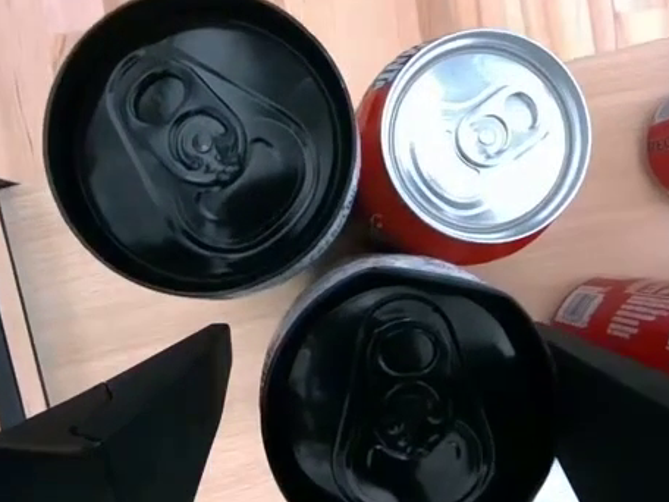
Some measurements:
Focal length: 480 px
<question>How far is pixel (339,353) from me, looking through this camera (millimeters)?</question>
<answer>85 millimeters</answer>
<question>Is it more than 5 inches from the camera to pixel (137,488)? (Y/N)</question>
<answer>N</answer>
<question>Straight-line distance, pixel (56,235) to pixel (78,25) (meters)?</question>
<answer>0.232 meters</answer>
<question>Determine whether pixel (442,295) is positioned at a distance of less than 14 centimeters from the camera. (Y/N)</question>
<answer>Y</answer>
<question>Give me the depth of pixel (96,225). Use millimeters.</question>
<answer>85 millimeters</answer>
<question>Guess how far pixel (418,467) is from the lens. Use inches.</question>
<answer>3.3 inches</answer>
